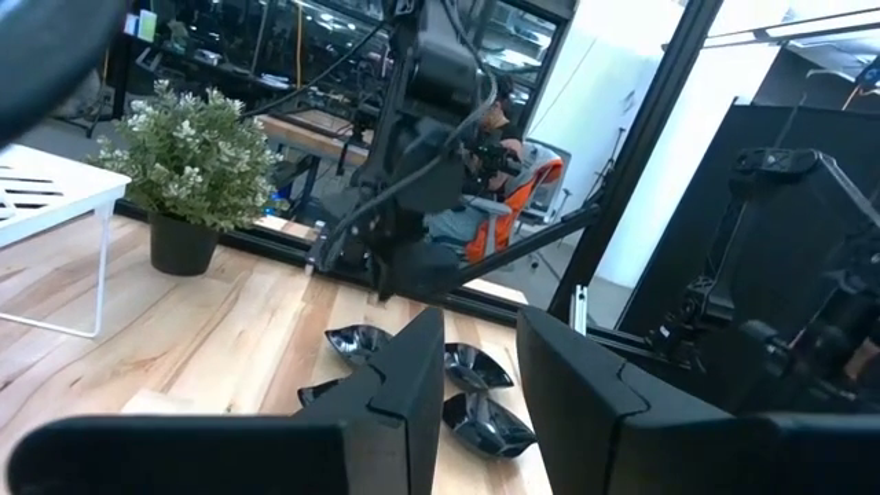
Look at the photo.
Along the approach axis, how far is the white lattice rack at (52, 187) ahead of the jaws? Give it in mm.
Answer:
About 209mm
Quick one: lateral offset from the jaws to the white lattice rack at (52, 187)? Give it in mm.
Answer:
Left by 285mm
